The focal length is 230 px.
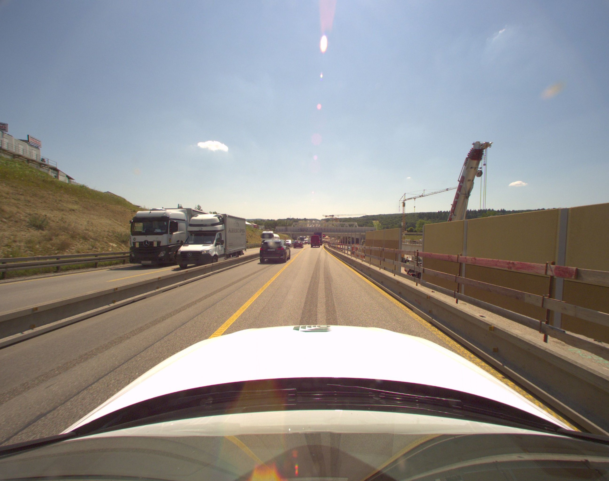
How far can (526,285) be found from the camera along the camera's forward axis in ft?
30.5

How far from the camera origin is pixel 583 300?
24.1 feet

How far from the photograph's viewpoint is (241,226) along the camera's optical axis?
18.2 metres

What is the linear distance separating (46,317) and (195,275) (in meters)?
5.05

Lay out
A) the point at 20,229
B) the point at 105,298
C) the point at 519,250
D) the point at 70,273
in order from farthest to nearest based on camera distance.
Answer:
the point at 20,229 → the point at 70,273 → the point at 519,250 → the point at 105,298

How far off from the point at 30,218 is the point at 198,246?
1447 cm

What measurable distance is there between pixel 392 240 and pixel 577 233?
1744cm

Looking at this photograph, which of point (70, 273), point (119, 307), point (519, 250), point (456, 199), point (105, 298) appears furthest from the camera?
point (456, 199)

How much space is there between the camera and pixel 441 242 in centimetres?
1550

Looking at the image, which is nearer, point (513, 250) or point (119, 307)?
point (119, 307)

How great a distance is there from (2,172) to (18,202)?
4682 millimetres

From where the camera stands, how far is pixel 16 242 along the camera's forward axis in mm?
13885

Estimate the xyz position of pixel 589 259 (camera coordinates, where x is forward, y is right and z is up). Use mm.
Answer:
(7188, 8866, -625)

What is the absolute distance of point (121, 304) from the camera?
5.43 metres

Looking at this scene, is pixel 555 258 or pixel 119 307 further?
pixel 555 258

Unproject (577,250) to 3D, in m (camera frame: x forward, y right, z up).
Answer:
(7.53, 8.88, -0.39)

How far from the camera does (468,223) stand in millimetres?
12826

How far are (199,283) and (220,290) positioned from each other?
6.45 feet

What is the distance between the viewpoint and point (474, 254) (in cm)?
1228

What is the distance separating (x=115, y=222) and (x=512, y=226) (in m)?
33.1

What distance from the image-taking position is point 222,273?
35.6 feet

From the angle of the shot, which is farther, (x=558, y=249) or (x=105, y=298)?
(x=558, y=249)

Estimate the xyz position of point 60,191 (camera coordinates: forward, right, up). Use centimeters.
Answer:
(2298, -2503, 472)
